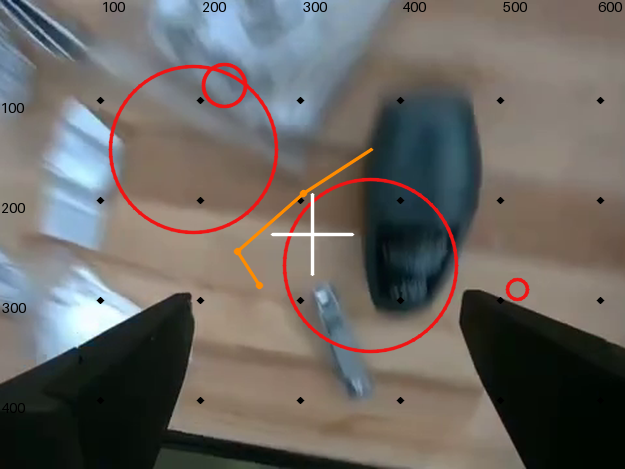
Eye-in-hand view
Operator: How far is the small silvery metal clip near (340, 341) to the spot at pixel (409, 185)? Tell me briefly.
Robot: Roughly 11 cm.
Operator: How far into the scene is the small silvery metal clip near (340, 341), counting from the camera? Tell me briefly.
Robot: About 24 cm.
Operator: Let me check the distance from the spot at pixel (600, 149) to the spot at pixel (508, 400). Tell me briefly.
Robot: About 14 cm.
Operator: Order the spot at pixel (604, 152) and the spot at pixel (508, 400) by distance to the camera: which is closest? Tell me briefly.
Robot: Going with the spot at pixel (508, 400).
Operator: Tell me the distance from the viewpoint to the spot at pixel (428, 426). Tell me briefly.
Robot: Roughly 28 cm.
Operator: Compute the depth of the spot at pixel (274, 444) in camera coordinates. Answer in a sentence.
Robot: The depth is 30 cm.
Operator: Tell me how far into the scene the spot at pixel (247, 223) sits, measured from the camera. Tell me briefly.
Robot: Depth: 21 cm.
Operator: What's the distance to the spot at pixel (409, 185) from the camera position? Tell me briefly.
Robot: Maybe 17 cm.
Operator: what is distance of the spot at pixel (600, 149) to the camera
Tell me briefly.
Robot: Looks like 18 cm.
